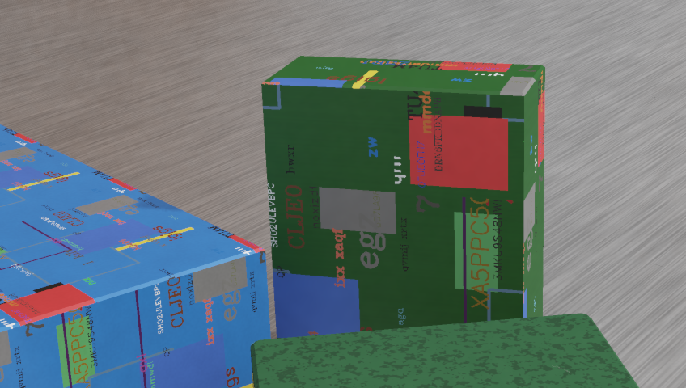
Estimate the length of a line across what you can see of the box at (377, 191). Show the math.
Actual size: about 7.9 cm
Edges: (269, 198), (544, 181)
Size in the image = sqrt((544 - 269)^2 + (198 - 181)^2) = 276 px
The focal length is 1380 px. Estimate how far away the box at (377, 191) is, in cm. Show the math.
Distance = focal length * actual size / size in the image = 1380 * 7.9 / 276 = 39.5 cm
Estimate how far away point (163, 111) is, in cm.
70.1
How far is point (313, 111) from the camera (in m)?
0.38
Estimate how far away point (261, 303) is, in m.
0.37
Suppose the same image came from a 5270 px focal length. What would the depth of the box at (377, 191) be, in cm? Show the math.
Distance = focal length * actual size / size in the image = 5270 * 7.9 / 276 = 150.8 cm
